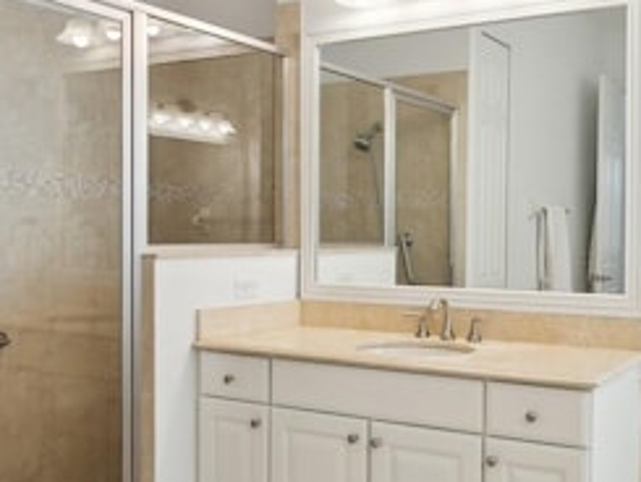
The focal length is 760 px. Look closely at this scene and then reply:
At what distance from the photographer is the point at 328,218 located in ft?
9.65

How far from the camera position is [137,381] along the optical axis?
260 cm

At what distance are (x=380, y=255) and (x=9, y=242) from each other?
1.17m

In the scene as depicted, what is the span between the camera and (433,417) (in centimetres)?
207

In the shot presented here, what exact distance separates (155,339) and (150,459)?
378mm

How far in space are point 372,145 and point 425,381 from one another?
104 centimetres

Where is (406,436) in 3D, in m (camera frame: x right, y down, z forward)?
(0.25, 0.55, 2.12)

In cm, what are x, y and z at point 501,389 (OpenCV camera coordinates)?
(48, 39, 196)

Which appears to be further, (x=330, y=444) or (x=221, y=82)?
(x=221, y=82)

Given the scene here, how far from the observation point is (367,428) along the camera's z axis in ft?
7.22

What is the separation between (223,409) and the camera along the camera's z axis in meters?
2.55

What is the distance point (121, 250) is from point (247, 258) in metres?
0.43

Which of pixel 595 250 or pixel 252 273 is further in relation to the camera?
pixel 252 273

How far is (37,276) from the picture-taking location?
95.2 inches

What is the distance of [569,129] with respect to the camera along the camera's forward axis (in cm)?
232

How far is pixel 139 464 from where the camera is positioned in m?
2.59

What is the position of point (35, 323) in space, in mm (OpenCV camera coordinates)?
(-815, 247, 2434)

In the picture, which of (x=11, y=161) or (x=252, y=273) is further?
(x=252, y=273)

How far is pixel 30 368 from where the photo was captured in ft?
7.96

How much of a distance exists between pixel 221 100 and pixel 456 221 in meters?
0.97

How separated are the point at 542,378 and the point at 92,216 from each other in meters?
1.47
